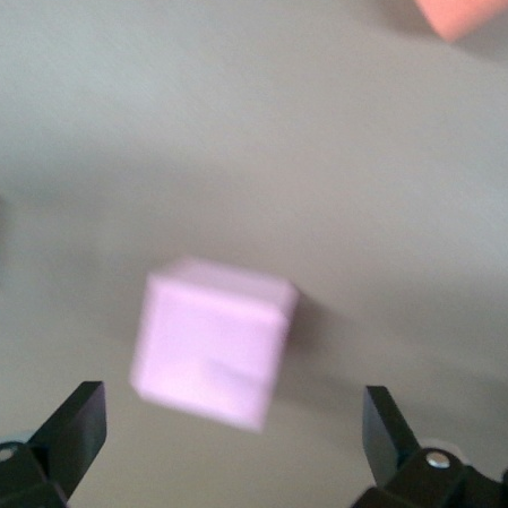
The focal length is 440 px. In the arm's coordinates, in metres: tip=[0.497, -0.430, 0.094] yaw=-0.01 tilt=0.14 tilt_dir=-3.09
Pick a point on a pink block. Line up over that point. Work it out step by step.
Pink block: pixel (215, 320)
Where the gripper would land: (250, 371)
Offset right in the image ≈ -0.015 m
Offset up in the image ≈ 0.024 m
Image right, in the arm's axes = (cos(yaw), sin(yaw)) = (cos(-0.01), sin(-0.01)) = (1.000, -0.010)
Image up, in the arm's axes = (-sin(yaw), cos(yaw)) = (0.010, 1.000)
Move = offset right × image right + offset up × image up = -0.015 × (1.000, -0.010) + 0.024 × (0.010, 1.000) = (-0.015, 0.024) m
New position = tip + move = (0.497, -0.430) + (-0.015, 0.024) = (0.482, -0.406) m
Distance to move = √((-0.015)² + 0.024²) = 0.028 m
Lined up already (within 0.02 m)? 0.028 ≥ 0.02, so no
